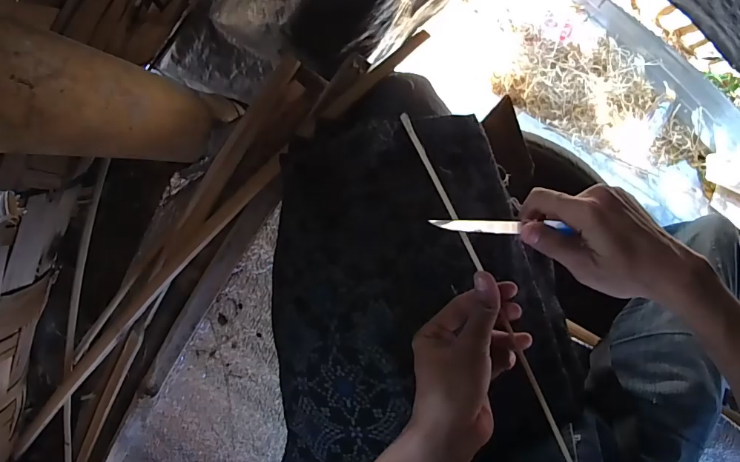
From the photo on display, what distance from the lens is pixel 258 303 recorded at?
524 mm

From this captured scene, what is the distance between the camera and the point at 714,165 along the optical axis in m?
0.894

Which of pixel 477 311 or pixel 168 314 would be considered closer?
pixel 477 311

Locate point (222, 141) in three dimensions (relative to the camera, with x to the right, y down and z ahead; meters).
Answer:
(-0.159, -0.091, 0.461)

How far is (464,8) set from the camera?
100.2cm

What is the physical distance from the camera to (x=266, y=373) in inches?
20.73

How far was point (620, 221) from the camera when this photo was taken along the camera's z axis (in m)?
0.292

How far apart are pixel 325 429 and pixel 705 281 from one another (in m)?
0.326

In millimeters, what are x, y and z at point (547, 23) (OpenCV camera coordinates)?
(423, -496, 953)

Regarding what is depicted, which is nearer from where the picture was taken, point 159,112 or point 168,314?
point 159,112

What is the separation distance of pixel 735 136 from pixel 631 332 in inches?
35.69

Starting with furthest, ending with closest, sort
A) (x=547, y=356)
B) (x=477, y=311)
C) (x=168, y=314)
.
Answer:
1. (x=168, y=314)
2. (x=547, y=356)
3. (x=477, y=311)

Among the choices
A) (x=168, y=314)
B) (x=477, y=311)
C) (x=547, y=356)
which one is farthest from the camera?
(x=168, y=314)

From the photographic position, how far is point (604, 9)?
36.06 inches

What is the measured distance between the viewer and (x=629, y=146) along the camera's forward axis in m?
0.977

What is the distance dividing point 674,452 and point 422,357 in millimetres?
287

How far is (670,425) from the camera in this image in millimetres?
346

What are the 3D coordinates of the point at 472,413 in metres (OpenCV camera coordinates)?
(0.064, 0.122, 0.278)

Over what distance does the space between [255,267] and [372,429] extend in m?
0.242

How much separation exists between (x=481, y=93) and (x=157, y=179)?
2.429ft

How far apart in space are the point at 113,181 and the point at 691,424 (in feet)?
2.440

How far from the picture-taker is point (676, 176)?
991 mm
